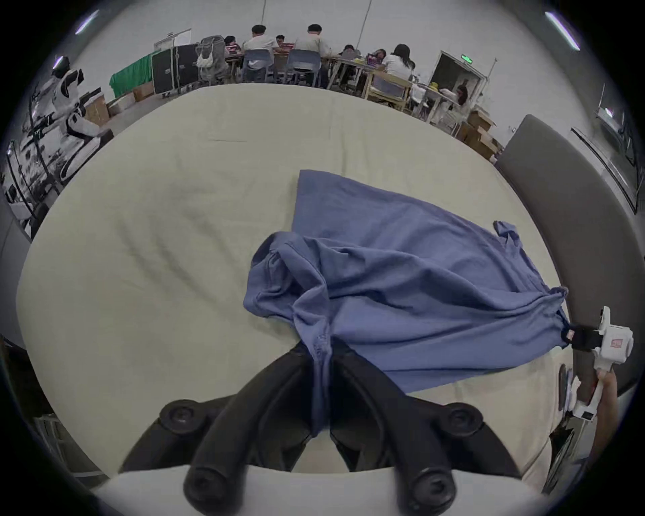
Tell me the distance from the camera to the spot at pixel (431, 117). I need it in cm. Around 198.0 centimeters.
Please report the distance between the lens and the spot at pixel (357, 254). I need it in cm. Around 17.1 centimeters.
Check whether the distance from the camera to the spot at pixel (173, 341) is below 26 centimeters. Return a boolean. True
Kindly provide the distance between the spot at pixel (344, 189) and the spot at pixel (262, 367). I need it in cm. Around 23.6 centimeters.
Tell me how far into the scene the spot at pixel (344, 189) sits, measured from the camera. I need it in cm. Around 25.2 centimeters.
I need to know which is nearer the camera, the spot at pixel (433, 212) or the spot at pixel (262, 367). The spot at pixel (262, 367).
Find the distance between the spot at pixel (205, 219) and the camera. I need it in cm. Around 21.4 centimeters.
